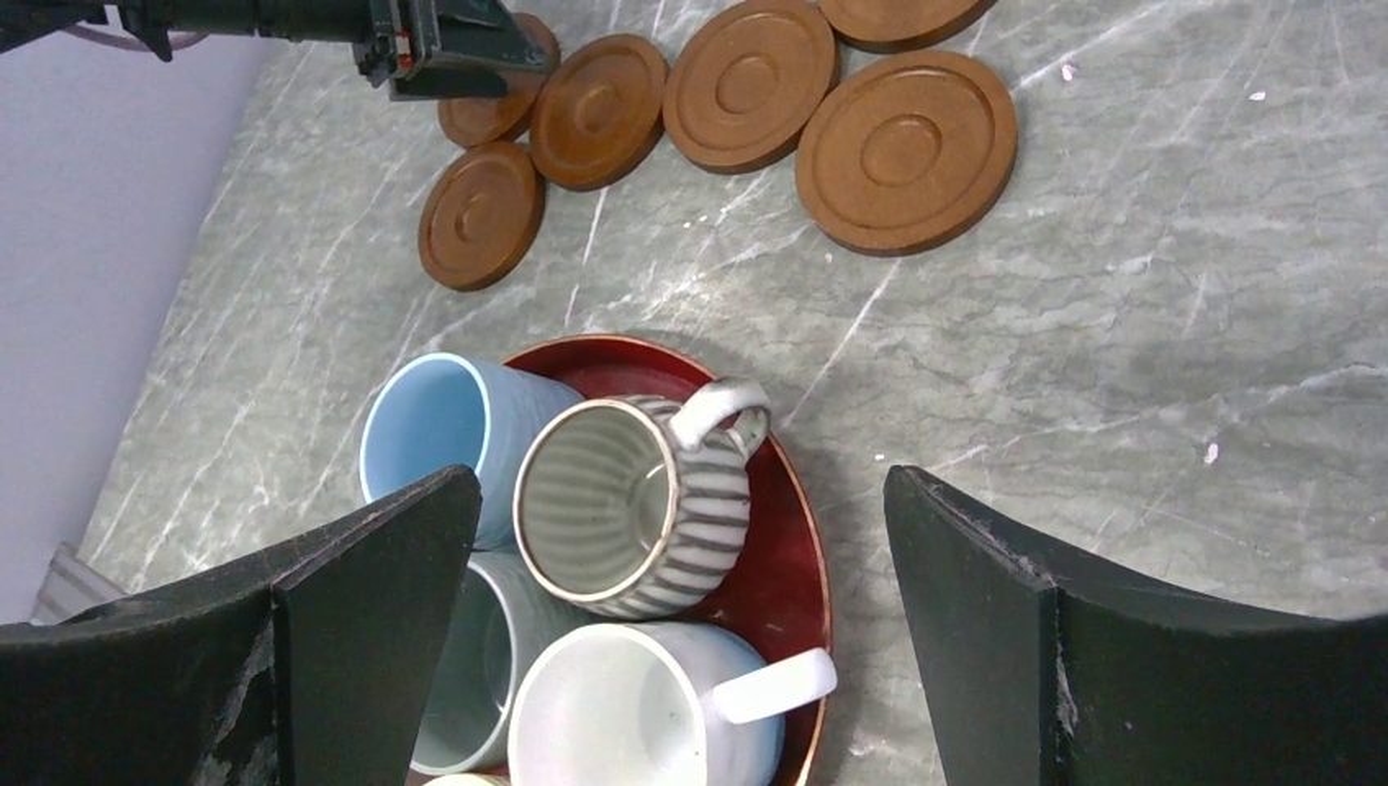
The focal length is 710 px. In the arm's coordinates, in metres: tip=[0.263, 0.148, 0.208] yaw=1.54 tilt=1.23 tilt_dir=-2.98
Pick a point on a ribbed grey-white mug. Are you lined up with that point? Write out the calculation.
Ribbed grey-white mug: at (634, 500)
Where the gripper would land if lowered vertically: (907, 552)
Error right in the image ≈ -0.133 m
Error up in the image ≈ 0.029 m
Image right, in the arm's axes = (cos(yaw), sin(yaw)) = (cos(1.54), sin(1.54)) = (0.031, 1.000)
Image up, in the arm's axes = (-sin(yaw), cos(yaw)) = (-1.000, 0.031)
Move = error right × image right + error up × image up = -0.133 × (0.031, 1.000) + 0.029 × (-1.000, 0.031) = (-0.033, -0.132) m
Target = tip + move = (0.263, 0.148) + (-0.033, -0.132) = (0.230, 0.016) m
Distance to move = √((-0.033)² + (-0.132)²) = 0.136 m
Lined up (within 0.02 m)? 0.136 ≥ 0.02, so no
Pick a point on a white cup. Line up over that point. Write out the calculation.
White cup: at (652, 703)
Where the gripper would land if lowered vertically: (907, 552)
Error right in the image ≈ -0.111 m
Error up in the image ≈ -0.065 m
Image right, in the arm's axes = (cos(yaw), sin(yaw)) = (cos(1.54), sin(1.54)) = (0.031, 1.000)
Image up, in the arm's axes = (-sin(yaw), cos(yaw)) = (-1.000, 0.031)
Move = error right × image right + error up × image up = -0.111 × (0.031, 1.000) + (-0.065) × (-1.000, 0.031) = (0.062, -0.113) m
Target = tip + move = (0.263, 0.148) + (0.062, -0.113) = (0.325, 0.035) m
Distance to move = √(0.062² + (-0.113)²) = 0.129 m
Lined up before moving (within 0.02 m)? 0.129 ≥ 0.02, so no
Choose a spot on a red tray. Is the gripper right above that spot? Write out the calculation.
Red tray: at (768, 601)
Where the gripper would land if lowered vertically: (907, 552)
Error right in the image ≈ -0.065 m
Error up in the image ≈ -0.021 m
Image right, in the arm's axes = (cos(yaw), sin(yaw)) = (cos(1.54), sin(1.54)) = (0.031, 1.000)
Image up, in the arm's axes = (-sin(yaw), cos(yaw)) = (-1.000, 0.031)
Move = error right × image right + error up × image up = -0.065 × (0.031, 1.000) + (-0.021) × (-1.000, 0.031) = (0.019, -0.066) m
Target = tip + move = (0.263, 0.148) + (0.019, -0.066) = (0.282, 0.082) m
Distance to move = √(0.019² + (-0.066)²) = 0.069 m
Lined up (within 0.02 m)? 0.069 ≥ 0.02, so no
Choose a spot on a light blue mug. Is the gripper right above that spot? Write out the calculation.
Light blue mug: at (460, 410)
Where the gripper would land if lowered vertically: (907, 552)
Error right in the image ≈ -0.219 m
Error up in the image ≈ 0.077 m
Image right, in the arm's axes = (cos(yaw), sin(yaw)) = (cos(1.54), sin(1.54)) = (0.031, 1.000)
Image up, in the arm's axes = (-sin(yaw), cos(yaw)) = (-1.000, 0.031)
Move = error right × image right + error up × image up = -0.219 × (0.031, 1.000) + 0.077 × (-1.000, 0.031) = (-0.084, -0.217) m
Target = tip + move = (0.263, 0.148) + (-0.084, -0.217) = (0.179, -0.069) m
Distance to move = √((-0.084)² + (-0.217)²) = 0.233 m
Lined up (within 0.02 m)? 0.233 ≥ 0.02, so no
